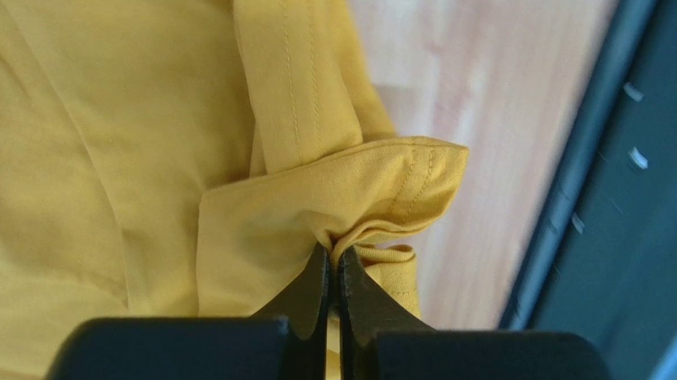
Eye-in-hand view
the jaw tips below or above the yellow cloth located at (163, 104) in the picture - below
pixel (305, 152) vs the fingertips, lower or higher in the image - higher
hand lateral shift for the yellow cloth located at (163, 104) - left: 6.8 cm
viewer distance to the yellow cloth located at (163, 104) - 14.6 cm
